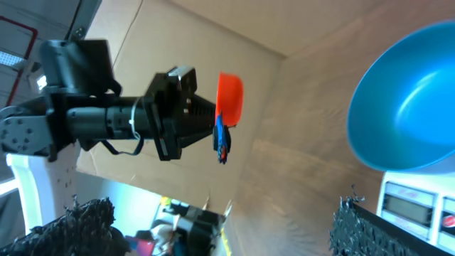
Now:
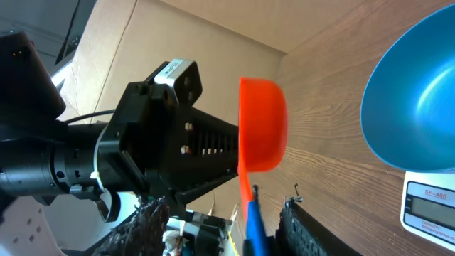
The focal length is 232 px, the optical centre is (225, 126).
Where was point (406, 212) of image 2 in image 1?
[383, 210]
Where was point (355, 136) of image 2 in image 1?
[344, 139]
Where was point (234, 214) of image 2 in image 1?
[228, 210]
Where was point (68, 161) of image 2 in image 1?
moved
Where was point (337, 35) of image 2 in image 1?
[335, 42]
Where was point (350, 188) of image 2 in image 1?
[337, 187]
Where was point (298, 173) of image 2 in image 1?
[290, 172]
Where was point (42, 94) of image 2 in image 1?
moved
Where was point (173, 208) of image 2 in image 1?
moved
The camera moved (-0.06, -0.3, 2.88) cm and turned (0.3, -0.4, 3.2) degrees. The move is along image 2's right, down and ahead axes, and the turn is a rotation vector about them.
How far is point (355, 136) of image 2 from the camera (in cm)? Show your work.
Match in image 1: (344, 139)
Lens distortion: small
Without the rotation = (344, 139) rotated by (-0.3, 0.4, -3.2) degrees = (347, 134)
Shift in x = 347 - 355 = -8 px, too small to triangulate
Estimated depth ≈ 43.6 cm
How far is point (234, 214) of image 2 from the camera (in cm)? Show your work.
Match in image 1: (228, 210)
Lens distortion: small
Without the rotation = (228, 210) rotated by (-0.3, 0.4, -3.2) degrees = (234, 211)
Shift in y = 211 - 214 = -3 px, too small to triangulate
Estimated depth ≈ 98.6 cm
